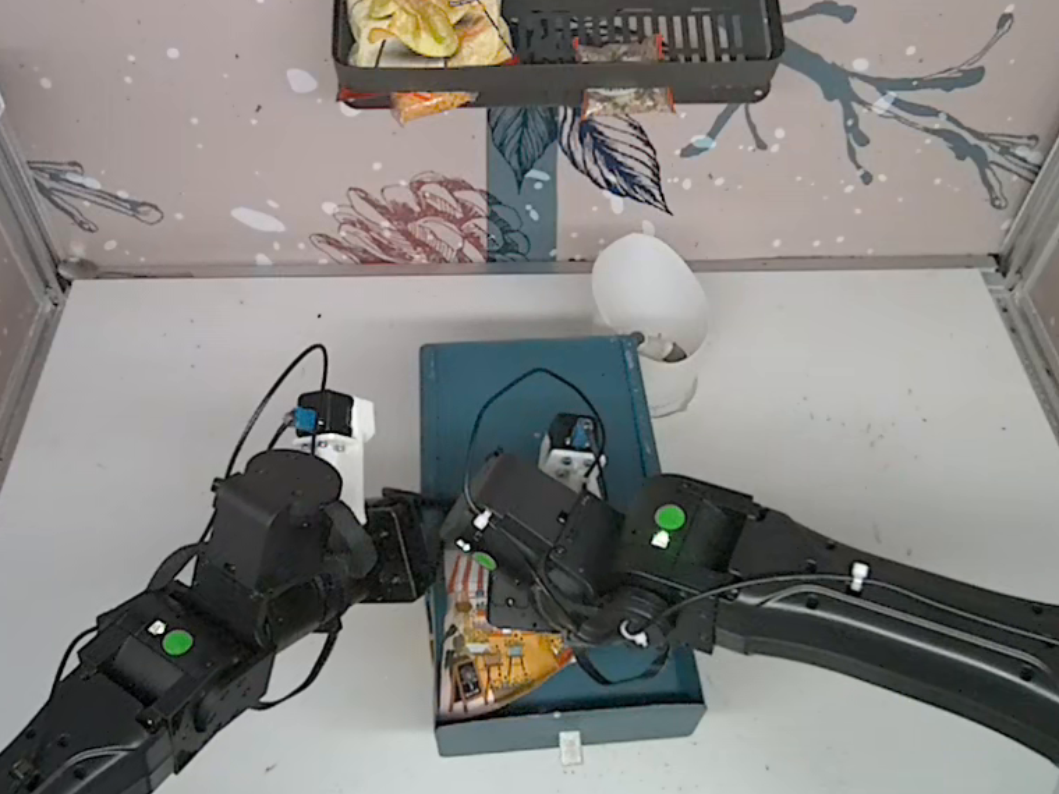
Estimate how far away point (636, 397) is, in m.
0.82
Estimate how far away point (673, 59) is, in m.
0.94
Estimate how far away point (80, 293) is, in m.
1.23
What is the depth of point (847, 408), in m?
1.09
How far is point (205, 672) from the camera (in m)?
0.53
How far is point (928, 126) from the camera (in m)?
1.16
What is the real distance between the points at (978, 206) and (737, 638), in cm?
92.3
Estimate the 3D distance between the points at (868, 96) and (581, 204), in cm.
34.2
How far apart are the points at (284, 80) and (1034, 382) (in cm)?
89.4
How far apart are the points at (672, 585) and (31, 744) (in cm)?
32.3
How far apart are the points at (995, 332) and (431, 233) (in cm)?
67.4
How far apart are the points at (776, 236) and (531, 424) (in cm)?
65.6
